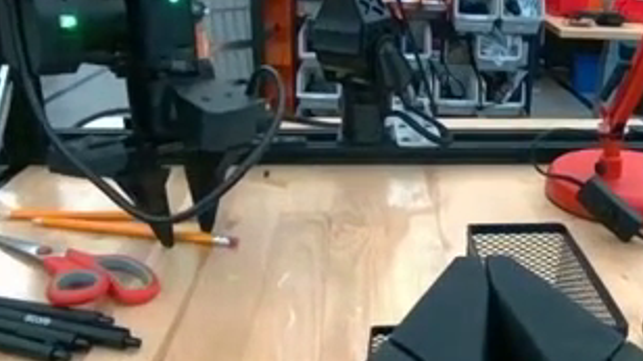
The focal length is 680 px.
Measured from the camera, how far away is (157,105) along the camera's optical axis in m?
0.515

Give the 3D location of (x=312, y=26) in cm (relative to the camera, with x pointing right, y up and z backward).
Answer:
(-0.8, 16.0, -70.3)

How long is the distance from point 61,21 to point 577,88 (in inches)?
121.44

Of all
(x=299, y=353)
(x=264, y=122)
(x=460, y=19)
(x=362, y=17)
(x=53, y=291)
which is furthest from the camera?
(x=460, y=19)

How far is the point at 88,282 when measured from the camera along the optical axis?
503mm

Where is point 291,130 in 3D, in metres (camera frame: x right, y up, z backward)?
(-0.033, 0.059, -0.800)

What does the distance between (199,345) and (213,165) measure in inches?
5.91

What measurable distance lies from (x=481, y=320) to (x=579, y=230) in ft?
1.767

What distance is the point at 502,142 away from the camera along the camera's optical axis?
2.493 feet

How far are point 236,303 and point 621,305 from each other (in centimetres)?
27.3

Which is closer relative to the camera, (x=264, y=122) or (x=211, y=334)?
(x=211, y=334)

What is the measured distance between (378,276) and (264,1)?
211.1 centimetres

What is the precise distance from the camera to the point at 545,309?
0.079 meters

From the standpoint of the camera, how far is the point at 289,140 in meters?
0.757

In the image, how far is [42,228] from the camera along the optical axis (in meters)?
0.614

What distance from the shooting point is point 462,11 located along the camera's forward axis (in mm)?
2209

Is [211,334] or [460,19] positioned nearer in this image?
[211,334]

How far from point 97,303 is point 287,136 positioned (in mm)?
332

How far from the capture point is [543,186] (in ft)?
2.198

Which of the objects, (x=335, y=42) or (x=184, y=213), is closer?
(x=184, y=213)

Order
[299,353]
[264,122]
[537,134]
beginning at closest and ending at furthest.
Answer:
[299,353] → [264,122] → [537,134]

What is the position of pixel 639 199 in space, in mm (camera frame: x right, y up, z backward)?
(282, -17, -566)

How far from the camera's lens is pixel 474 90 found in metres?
2.334
